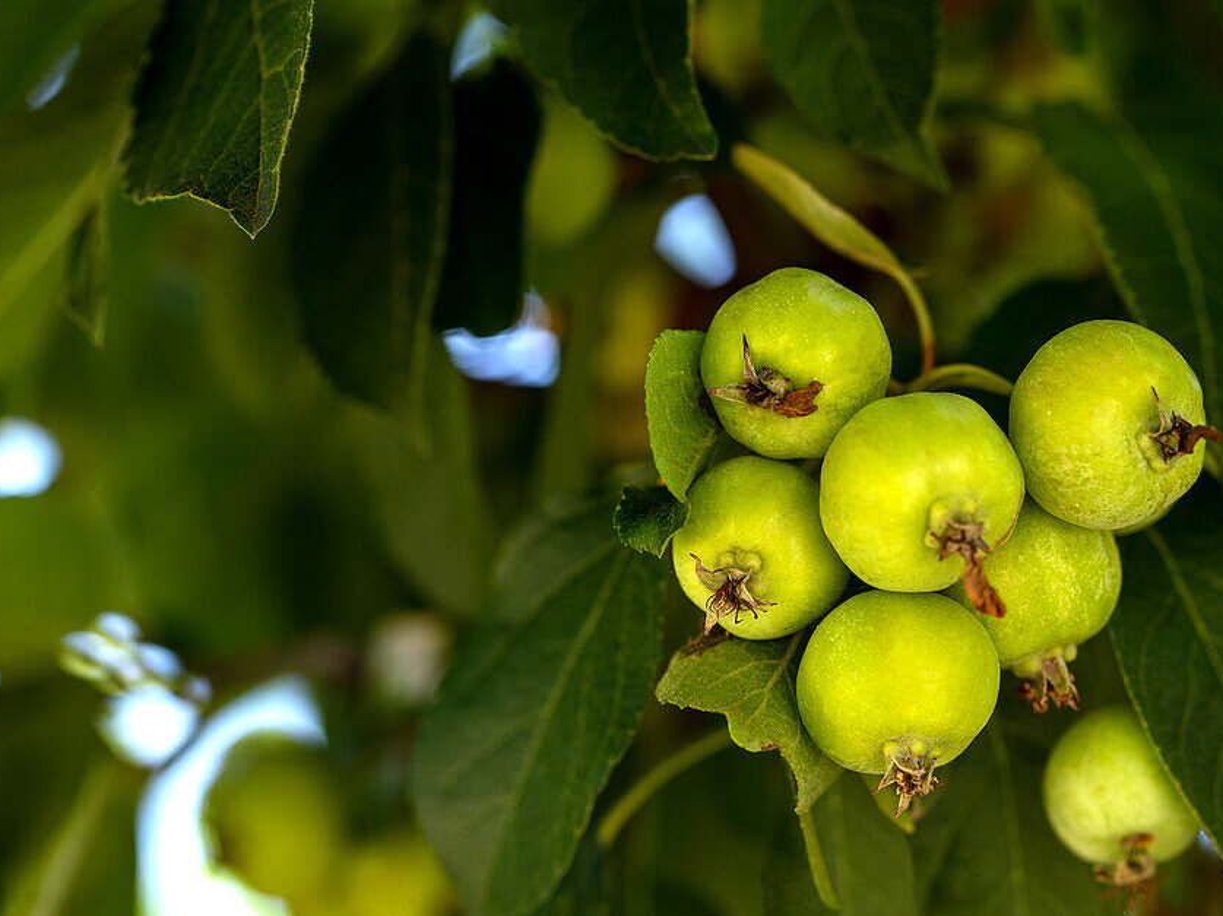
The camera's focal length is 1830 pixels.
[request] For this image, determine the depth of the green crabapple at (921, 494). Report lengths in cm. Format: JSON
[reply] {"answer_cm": 23.7}
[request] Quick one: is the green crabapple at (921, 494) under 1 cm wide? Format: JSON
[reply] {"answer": false}
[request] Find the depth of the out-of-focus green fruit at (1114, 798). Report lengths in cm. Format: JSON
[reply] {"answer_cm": 29.2}
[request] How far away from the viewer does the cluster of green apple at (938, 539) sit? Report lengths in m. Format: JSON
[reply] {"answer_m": 0.239}
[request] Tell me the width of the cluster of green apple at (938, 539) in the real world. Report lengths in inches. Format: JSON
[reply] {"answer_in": 2.7}
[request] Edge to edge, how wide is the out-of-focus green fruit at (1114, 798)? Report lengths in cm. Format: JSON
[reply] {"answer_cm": 2.8}
